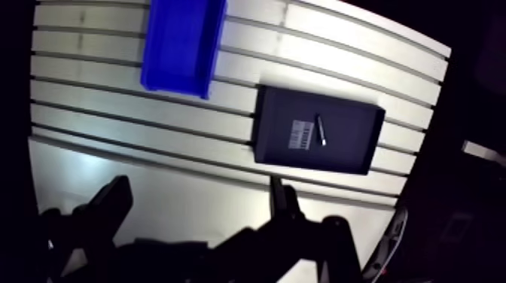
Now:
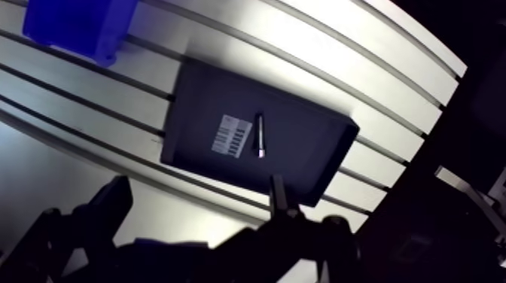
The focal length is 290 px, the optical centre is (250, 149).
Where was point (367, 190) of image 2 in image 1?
[401, 157]
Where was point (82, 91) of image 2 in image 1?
[182, 122]
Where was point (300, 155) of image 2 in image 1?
[349, 139]
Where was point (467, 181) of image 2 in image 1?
[494, 149]
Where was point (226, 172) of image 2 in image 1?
[301, 162]
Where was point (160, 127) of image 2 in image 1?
[248, 138]
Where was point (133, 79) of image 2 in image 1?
[223, 107]
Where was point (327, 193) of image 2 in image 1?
[373, 164]
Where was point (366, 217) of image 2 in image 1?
[405, 179]
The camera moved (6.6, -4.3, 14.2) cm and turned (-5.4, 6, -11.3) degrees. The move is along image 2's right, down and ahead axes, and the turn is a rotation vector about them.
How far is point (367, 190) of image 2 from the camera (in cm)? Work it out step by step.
Match in image 1: (401, 157)
Lens distortion: too large to triangulate
Depth by eye ≈ 40.1 cm
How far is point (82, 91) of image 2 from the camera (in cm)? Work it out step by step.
Match in image 1: (182, 122)
Lens distortion: too large to triangulate
Depth by eye ≈ 32.1 cm
